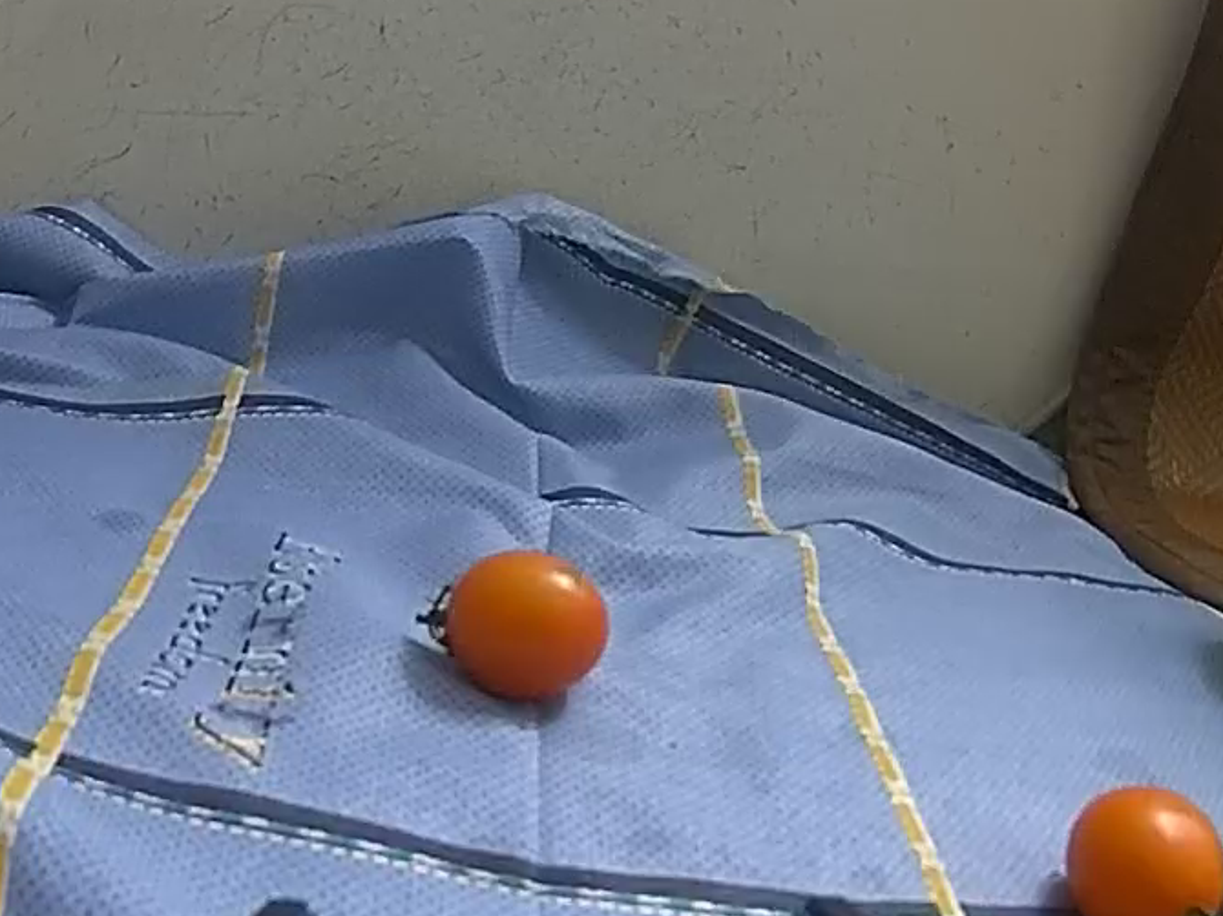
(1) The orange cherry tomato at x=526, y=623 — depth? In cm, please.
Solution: About 25.5 cm from the camera.
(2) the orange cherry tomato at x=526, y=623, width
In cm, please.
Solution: Somewhere near 3.0 cm.
